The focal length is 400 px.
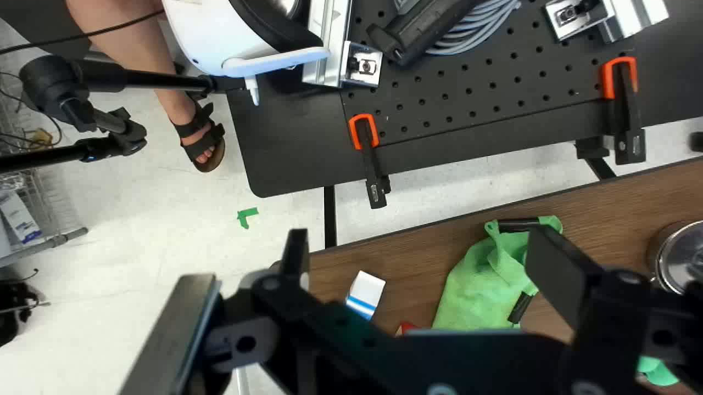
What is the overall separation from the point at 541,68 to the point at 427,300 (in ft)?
1.082

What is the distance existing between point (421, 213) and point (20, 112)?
139.6 centimetres

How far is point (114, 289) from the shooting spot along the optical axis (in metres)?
1.529

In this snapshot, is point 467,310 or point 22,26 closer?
point 467,310

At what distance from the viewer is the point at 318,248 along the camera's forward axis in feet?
4.475

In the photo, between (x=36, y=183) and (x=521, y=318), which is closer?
(x=521, y=318)

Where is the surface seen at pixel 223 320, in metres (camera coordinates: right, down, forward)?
(-0.034, 0.033, 0.108)

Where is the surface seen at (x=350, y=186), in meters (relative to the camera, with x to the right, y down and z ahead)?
(-0.006, -0.040, 1.287)

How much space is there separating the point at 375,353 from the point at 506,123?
1.468 feet

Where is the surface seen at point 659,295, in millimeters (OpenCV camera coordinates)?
(88, 28, 116)

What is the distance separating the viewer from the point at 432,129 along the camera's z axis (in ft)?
1.587

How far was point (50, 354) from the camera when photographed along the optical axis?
163.8 centimetres

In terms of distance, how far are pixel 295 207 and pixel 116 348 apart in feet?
3.187

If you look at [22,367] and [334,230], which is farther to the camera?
[22,367]

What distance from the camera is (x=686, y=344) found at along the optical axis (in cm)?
11.2

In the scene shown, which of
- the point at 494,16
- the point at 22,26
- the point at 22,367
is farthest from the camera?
the point at 22,367

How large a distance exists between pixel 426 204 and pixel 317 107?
2.683 feet

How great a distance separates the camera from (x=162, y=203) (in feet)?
4.631

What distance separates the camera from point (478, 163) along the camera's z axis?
1.212 metres

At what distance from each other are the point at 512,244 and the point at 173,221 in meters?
1.236

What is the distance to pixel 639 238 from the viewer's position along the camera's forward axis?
1.653ft

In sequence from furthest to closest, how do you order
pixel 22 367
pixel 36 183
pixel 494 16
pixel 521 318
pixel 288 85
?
pixel 22 367 → pixel 36 183 → pixel 521 318 → pixel 288 85 → pixel 494 16

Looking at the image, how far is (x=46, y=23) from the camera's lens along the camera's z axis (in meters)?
0.852
